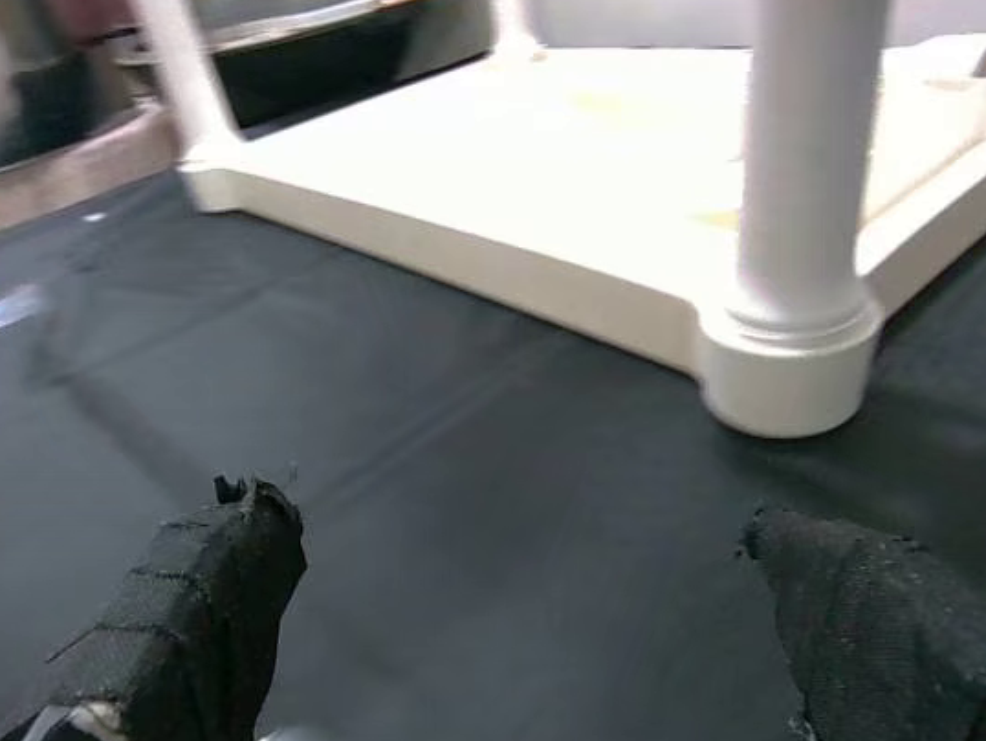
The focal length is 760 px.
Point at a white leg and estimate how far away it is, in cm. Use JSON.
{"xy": [187, 74], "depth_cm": 53.6}
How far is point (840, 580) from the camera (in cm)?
8.4
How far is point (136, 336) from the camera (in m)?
0.39
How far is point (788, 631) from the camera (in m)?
0.10
